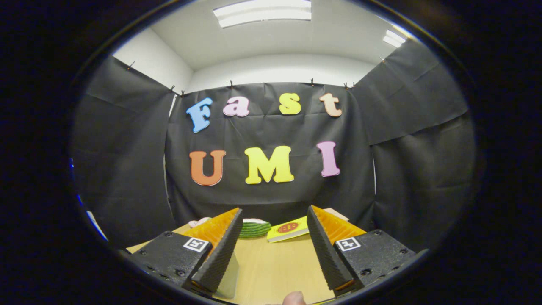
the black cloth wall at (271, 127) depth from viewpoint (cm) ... 99.4
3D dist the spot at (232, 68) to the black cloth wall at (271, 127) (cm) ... 109.3
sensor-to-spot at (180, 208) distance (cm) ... 82.9
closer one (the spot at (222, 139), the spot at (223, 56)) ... spot at (222, 139)
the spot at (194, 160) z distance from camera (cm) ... 93.2
